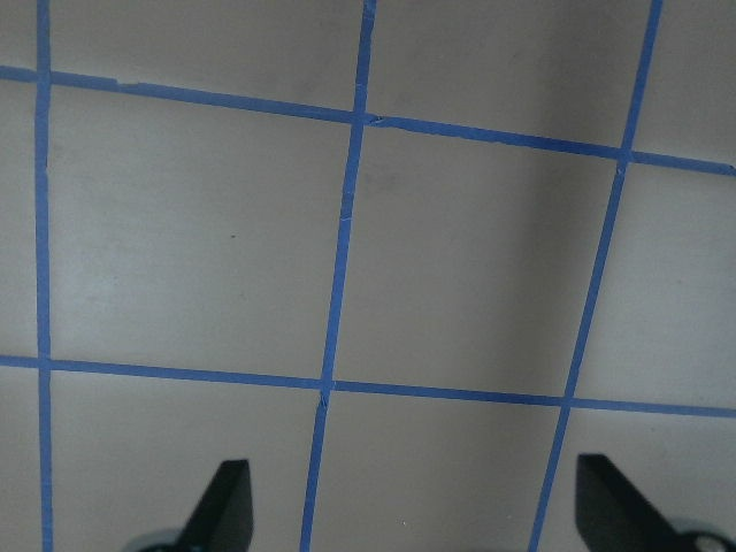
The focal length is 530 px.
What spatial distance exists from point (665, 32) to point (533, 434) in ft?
1.261

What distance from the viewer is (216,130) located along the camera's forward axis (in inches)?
17.15

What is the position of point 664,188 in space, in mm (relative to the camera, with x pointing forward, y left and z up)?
(487, -268, 80)

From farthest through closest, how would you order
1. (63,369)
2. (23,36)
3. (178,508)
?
(178,508) > (63,369) > (23,36)

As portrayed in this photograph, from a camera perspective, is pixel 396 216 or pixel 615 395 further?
pixel 615 395

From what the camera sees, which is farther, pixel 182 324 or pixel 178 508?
pixel 178 508

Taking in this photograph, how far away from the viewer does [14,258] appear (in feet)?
1.449

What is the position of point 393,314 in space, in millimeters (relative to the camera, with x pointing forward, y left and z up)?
(489, -21, -35)

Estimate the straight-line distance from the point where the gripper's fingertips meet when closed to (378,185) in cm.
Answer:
32.9

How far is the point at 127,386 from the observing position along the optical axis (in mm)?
478

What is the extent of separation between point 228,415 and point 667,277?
0.434 metres

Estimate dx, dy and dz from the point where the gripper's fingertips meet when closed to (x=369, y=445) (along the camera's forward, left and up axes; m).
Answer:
(0.357, 0.012, -0.106)

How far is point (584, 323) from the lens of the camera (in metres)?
0.510

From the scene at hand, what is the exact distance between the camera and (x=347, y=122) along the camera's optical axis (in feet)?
1.459

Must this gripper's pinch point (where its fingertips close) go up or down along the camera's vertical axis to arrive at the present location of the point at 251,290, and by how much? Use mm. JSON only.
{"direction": "up", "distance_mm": 45}

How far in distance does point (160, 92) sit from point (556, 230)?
1.169 feet

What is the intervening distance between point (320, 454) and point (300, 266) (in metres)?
0.186

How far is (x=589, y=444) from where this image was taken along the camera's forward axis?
543mm

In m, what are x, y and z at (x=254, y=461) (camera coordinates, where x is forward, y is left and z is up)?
(0.509, 0.110, -0.177)

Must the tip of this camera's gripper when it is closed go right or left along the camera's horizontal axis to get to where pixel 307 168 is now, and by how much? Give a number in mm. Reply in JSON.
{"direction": "left", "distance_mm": 65}

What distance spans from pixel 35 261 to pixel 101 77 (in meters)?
0.162

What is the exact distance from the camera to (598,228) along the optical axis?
48.9cm

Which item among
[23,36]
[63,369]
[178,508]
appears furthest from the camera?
[178,508]

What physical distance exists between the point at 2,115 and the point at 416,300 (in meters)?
0.369

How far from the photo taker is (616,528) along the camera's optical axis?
0.396 feet

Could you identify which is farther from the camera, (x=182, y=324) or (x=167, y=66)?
(x=182, y=324)

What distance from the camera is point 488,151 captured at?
46.2 cm
